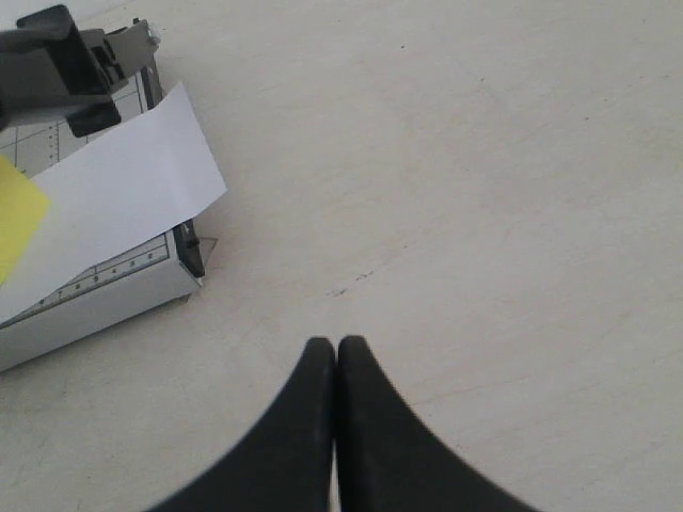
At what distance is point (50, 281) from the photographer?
0.931 ft

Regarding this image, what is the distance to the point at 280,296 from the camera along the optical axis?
0.291 m

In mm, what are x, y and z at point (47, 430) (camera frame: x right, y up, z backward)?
(-150, -106, -276)

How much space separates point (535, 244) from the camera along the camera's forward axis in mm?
276

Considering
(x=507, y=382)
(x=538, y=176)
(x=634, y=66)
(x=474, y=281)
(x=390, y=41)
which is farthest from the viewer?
(x=390, y=41)

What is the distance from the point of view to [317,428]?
0.080m

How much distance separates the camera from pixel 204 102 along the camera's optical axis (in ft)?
1.323

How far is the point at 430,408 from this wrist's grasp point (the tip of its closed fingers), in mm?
136

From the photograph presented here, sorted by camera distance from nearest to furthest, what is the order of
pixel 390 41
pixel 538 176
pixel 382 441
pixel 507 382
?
1. pixel 382 441
2. pixel 507 382
3. pixel 538 176
4. pixel 390 41

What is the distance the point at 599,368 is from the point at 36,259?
0.292 metres

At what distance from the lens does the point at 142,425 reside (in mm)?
267

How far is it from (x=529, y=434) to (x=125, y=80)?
0.244 metres

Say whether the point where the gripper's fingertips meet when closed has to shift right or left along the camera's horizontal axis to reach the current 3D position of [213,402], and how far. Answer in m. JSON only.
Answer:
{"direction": "left", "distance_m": 0.061}

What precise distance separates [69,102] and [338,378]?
15.9cm

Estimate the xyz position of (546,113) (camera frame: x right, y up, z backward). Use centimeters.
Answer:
(12.9, 6.9, -32.4)

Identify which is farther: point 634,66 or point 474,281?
point 634,66

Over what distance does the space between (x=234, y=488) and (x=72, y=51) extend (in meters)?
0.196

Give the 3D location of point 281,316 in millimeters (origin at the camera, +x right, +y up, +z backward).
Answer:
(-30, -48, -284)

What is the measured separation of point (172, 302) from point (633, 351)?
0.776 feet

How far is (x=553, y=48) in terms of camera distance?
0.355 m

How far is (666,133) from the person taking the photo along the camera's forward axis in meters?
0.297

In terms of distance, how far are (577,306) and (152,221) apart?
22.3 centimetres

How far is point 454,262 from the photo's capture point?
280mm

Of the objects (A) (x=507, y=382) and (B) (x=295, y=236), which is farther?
(B) (x=295, y=236)

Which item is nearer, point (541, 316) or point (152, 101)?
point (541, 316)

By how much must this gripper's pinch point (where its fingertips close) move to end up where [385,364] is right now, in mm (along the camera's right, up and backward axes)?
(24, -33, -136)

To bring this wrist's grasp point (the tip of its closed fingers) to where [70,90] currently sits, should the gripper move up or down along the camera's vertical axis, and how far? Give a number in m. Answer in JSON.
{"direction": "up", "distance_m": 0.087}
